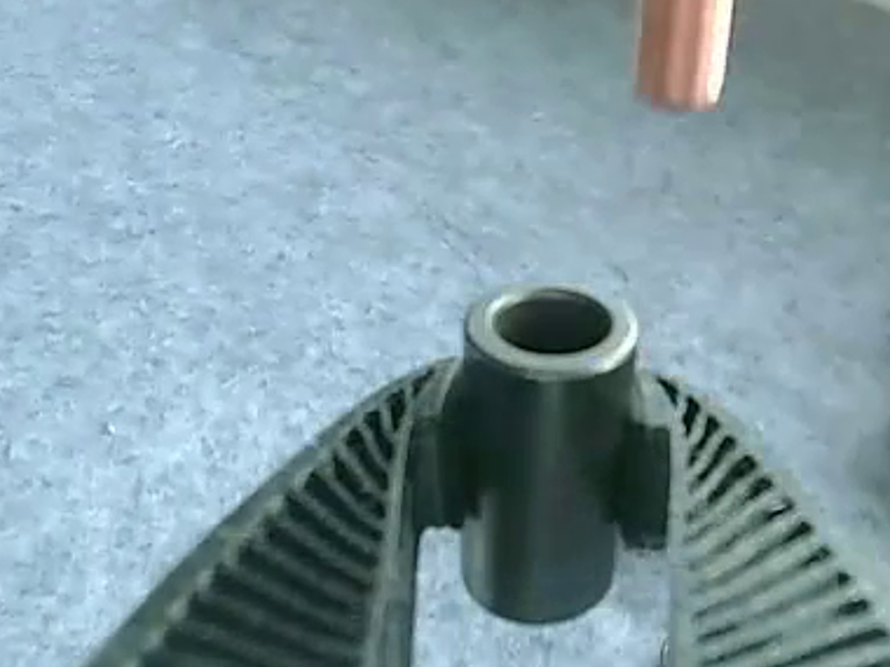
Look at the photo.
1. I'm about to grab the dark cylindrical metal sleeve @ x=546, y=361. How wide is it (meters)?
0.016 m
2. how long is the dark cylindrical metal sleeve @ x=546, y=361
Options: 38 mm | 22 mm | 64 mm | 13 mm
38 mm
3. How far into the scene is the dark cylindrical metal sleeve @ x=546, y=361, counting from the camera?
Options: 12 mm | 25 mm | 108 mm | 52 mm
108 mm
